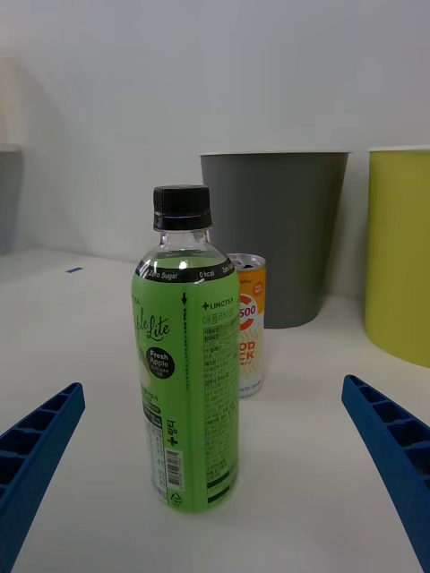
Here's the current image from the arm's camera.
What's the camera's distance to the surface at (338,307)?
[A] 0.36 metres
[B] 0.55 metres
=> B
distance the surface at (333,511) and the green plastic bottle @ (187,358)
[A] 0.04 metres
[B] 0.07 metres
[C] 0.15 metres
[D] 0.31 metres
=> C
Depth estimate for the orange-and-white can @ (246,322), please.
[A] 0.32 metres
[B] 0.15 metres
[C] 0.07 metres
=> A
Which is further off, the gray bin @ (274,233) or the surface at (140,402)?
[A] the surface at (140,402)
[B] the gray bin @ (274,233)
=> B
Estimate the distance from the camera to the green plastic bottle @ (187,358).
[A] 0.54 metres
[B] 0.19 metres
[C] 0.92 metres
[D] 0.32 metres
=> B
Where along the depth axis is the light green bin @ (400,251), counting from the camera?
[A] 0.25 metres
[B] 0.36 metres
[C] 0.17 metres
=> B
